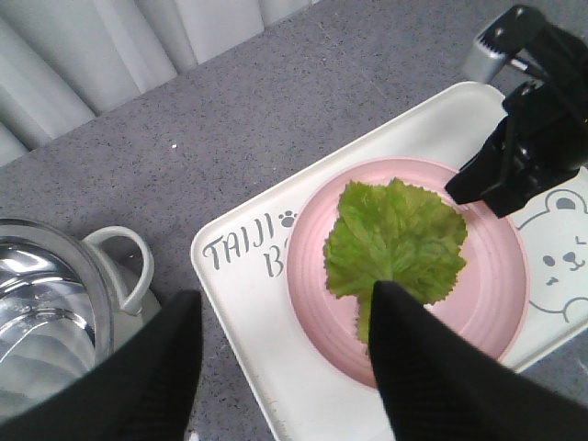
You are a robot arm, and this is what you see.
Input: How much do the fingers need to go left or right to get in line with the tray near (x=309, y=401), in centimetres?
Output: Right: 2.4 cm
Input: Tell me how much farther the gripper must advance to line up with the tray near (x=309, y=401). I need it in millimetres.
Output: About 197 mm
